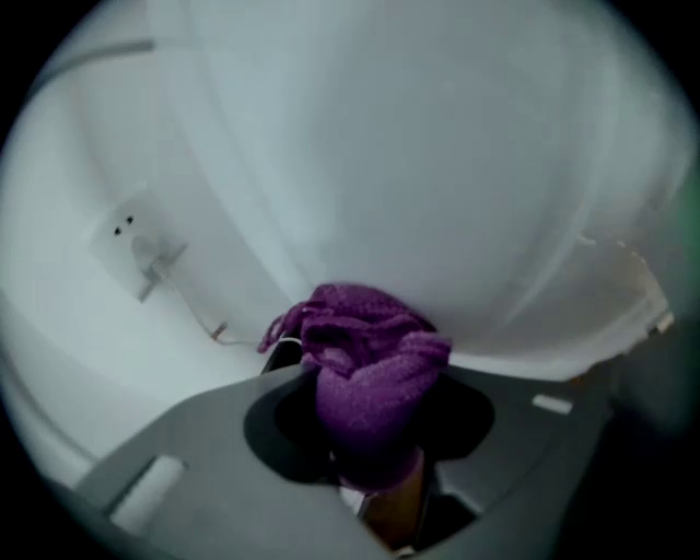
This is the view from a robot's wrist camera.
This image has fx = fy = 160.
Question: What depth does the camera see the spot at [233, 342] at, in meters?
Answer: Close to 0.193 m.

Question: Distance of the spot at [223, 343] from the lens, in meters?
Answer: Approximately 0.181 m.

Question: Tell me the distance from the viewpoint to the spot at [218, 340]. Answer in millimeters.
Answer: Its depth is about 173 mm.

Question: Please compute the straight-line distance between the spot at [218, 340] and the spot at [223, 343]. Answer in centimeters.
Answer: That's roughly 1.1 cm.

